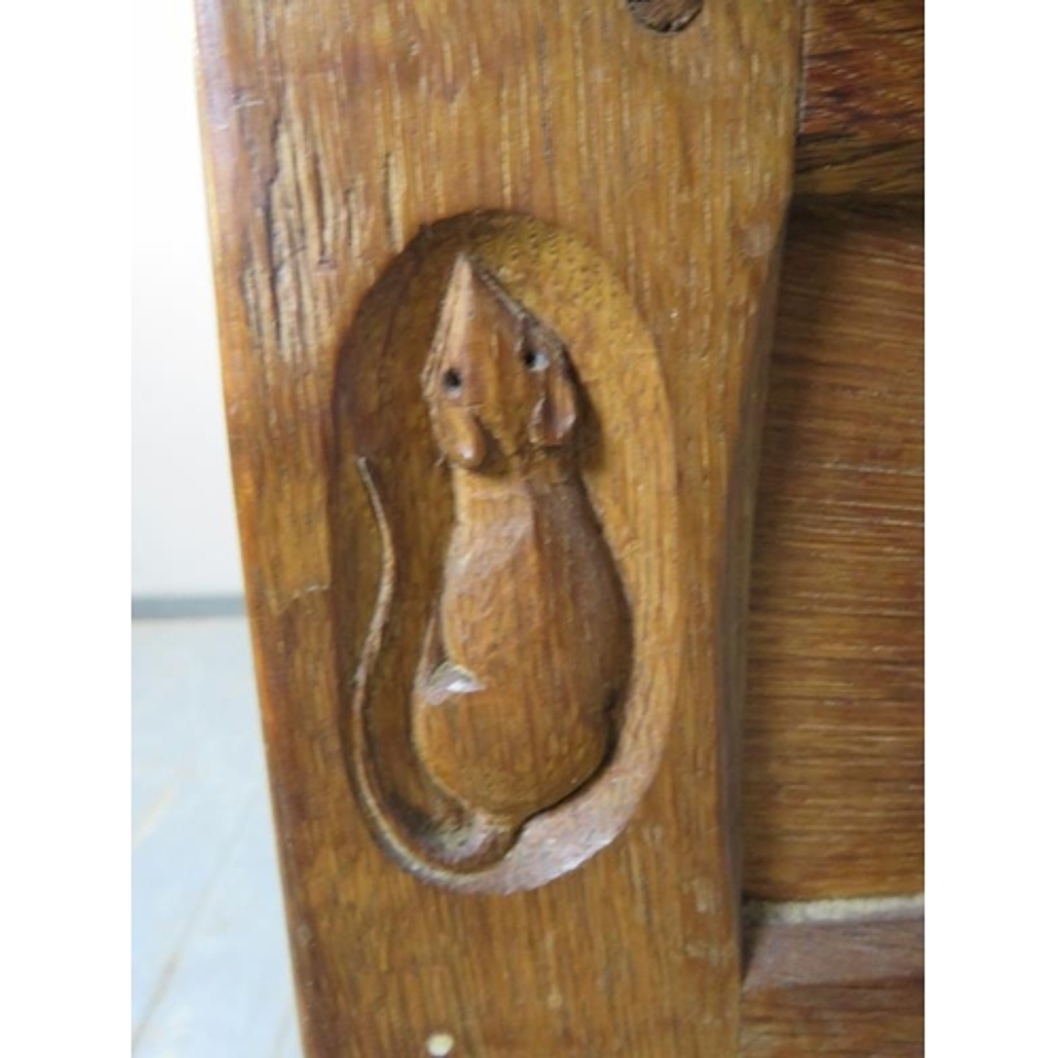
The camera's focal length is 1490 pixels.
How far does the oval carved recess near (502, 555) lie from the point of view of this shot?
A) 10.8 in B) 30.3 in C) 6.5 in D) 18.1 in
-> C
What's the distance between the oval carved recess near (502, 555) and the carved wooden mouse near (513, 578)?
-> 0.1 in
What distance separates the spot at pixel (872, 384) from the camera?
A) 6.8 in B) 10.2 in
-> A
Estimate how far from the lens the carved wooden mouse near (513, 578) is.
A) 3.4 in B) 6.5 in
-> B
